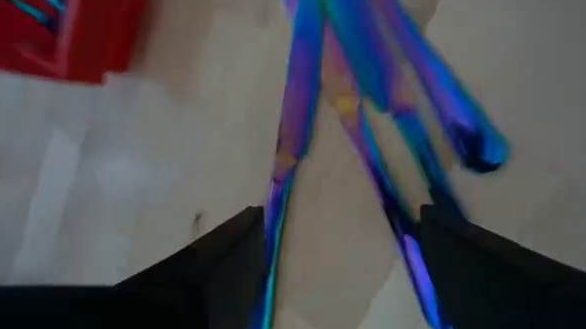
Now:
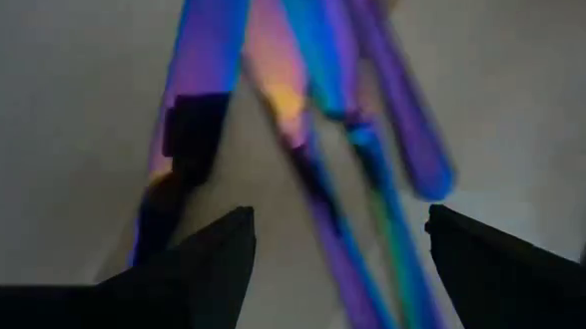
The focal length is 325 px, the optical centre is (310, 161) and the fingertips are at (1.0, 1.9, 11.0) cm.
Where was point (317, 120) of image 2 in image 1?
[371, 113]
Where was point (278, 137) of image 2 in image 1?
[344, 129]
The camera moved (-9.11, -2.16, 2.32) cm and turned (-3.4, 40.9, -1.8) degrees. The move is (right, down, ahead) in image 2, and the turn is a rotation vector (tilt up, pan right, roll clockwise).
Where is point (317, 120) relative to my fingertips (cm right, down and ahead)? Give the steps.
Match in image 1: (371, 113)
Lens distortion: small
With the camera's turn undone = (371, 113) rotated by (3.4, -40.9, 1.8) degrees = (122, 82)
Disparity in x = 122 - 317 = -195 px
Pixels from centre = 122 - 310 = -188 px
Depth = (focal length · move right - pixels from centre · move ahead) / disparity = (325 · (-9.11) - (-188) · 2.32) / (-195) = (-2960.75 - (-436.16)) / (-195) = -2524.59 / (-195) = 12.9 cm
Right of the camera = (x - centre x) · depth / focal length = (317 - 310) · 12.9 / 325 = 0.3 cm
Down from the camera = (y - centre y) · depth / focal length = (120 - 161) · 12.9 / 325 = -1.6 cm
From the fingertips = (right, down, depth) - fingertips = (0.3, -1.6, 12.9) - (1.0, 1.9, 11.0) = (-0.7, -3.5, 1.9) cm
Between the fingers? no
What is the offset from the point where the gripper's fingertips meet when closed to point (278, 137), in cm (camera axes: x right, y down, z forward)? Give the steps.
Match in image 1: (344, 129)
Lens distortion: small
With the camera's turn undone = (344, 129) rotated by (3.4, -40.9, 1.8) degrees = (84, 96)
Disparity in x = 84 - 278 = -194 px
Pixels from centre = 84 - 310 = -226 px
Depth = (focal length · move right - pixels from centre · move ahead) / disparity = (325 · (-9.11) - (-226) · 2.32) / (-194) = (-2960.75 - (-524.32)) / (-194) = -2436.43 / (-194) = 12.6 cm
Right of the camera = (x - centre x) · depth / focal length = (278 - 310) · 12.6 / 325 = -1.2 cm
Down from the camera = (y - centre y) · depth / focal length = (137 - 161) · 12.6 / 325 = -0.9 cm
From the fingertips = (right, down, depth) - fingertips = (-1.2, -0.9, 12.6) - (1.0, 1.9, 11.0) = (-2.2, -2.8, 1.6) cm
Between the fingers? no
